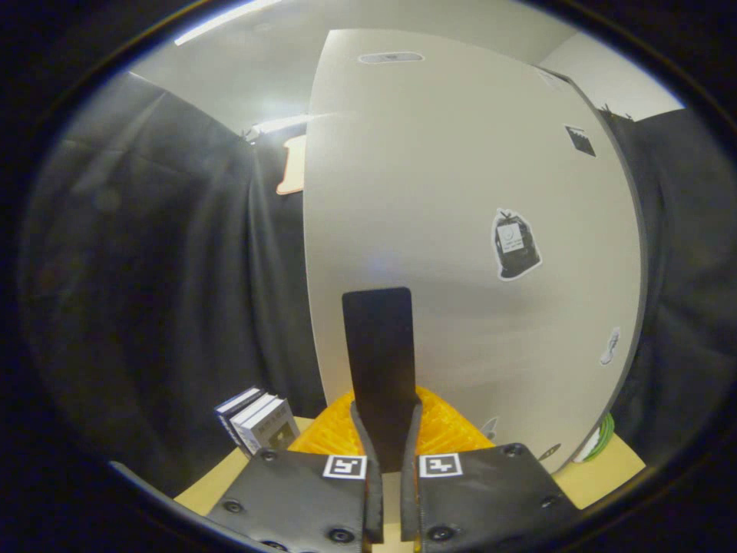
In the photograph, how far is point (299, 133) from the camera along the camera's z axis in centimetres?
90.5

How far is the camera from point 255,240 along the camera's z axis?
867 mm

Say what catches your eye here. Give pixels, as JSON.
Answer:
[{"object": "white cabinet door", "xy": [470, 192]}, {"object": "flat black handle", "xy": [378, 361]}]

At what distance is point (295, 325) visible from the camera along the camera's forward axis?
862 millimetres

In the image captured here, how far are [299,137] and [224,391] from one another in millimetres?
1136

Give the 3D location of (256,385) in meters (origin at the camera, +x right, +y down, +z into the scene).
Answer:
(-0.428, 0.453, 0.791)

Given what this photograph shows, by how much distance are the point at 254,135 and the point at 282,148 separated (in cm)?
20.6

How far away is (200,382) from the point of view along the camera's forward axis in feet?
1.94

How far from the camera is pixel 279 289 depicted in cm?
87.0

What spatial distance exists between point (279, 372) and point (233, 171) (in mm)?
901

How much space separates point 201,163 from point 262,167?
0.30 metres

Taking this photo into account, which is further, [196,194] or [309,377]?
[309,377]

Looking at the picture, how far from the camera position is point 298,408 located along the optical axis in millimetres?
839

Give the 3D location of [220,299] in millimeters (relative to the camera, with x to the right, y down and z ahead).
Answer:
(-500, 83, 741)

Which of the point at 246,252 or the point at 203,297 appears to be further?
the point at 246,252

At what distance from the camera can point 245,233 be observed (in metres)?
0.86

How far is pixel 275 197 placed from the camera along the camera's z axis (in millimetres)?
893

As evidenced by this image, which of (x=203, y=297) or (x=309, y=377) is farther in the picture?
(x=309, y=377)
